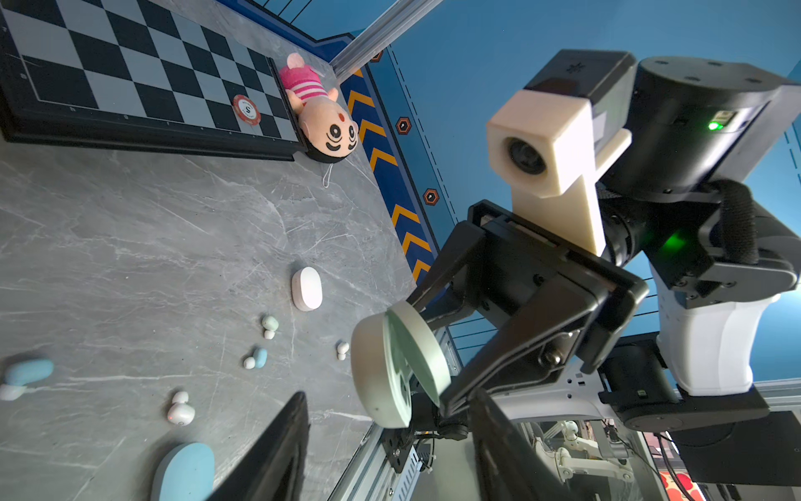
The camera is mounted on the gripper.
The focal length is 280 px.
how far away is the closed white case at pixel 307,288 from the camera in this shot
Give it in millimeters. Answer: 407 millimeters.
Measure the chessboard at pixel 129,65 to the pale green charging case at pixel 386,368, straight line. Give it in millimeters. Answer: 379 millimeters.
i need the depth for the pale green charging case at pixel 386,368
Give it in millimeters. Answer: 114 millimeters.
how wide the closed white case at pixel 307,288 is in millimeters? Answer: 43 millimeters.
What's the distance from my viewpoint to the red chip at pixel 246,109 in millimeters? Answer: 392 millimeters.
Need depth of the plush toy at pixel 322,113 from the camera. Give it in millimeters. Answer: 491 millimeters.
